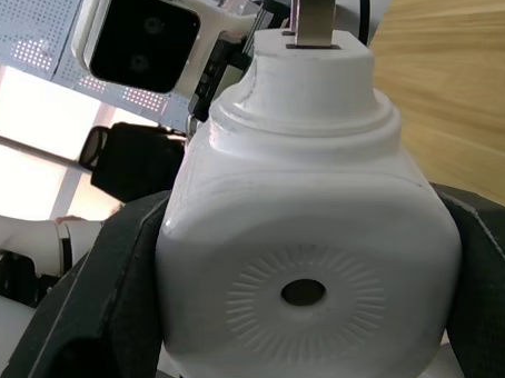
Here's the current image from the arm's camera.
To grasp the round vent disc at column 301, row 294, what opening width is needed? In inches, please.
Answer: About 1.2 inches.
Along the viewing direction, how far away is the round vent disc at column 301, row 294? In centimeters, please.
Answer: About 8.1 centimeters.
